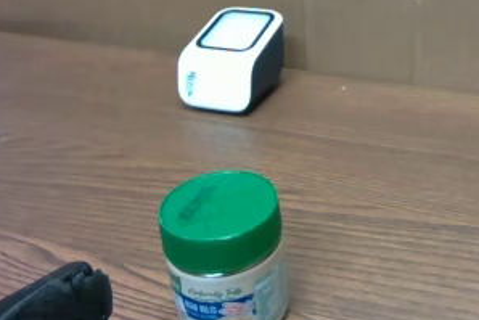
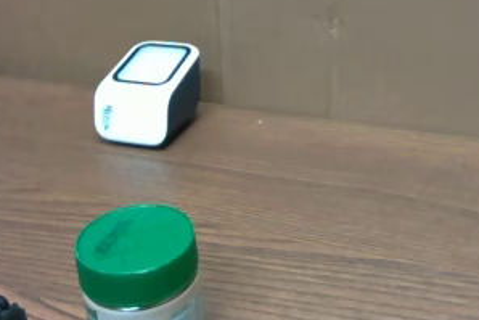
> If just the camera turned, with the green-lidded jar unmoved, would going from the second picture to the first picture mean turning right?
No
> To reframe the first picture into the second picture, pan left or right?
Right
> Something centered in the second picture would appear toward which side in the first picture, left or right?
Right
